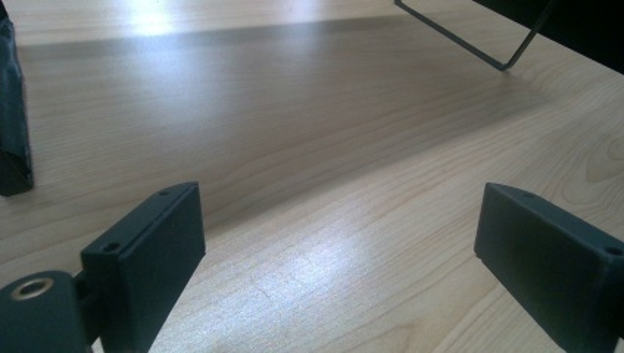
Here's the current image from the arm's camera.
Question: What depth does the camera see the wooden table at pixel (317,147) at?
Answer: about 21.7cm

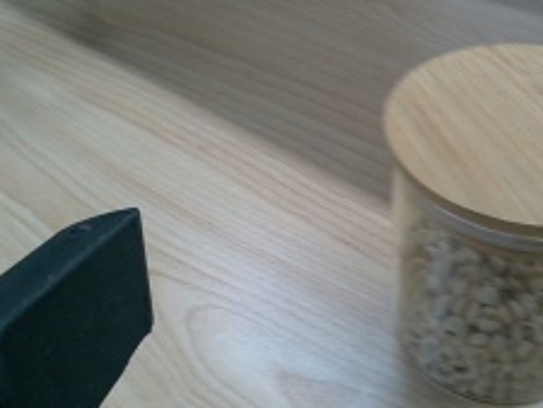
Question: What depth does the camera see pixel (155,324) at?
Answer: about 18.1cm

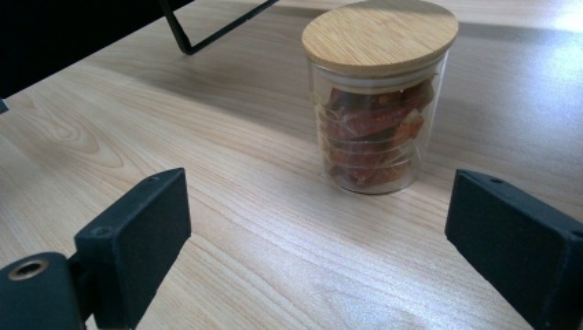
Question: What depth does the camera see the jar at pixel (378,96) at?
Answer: about 11.5cm

